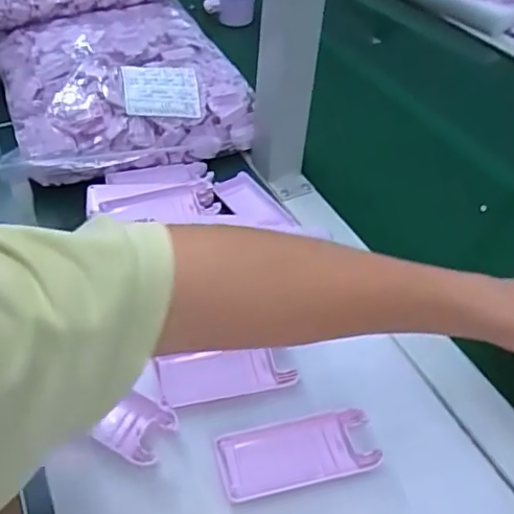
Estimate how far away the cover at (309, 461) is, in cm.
40.3
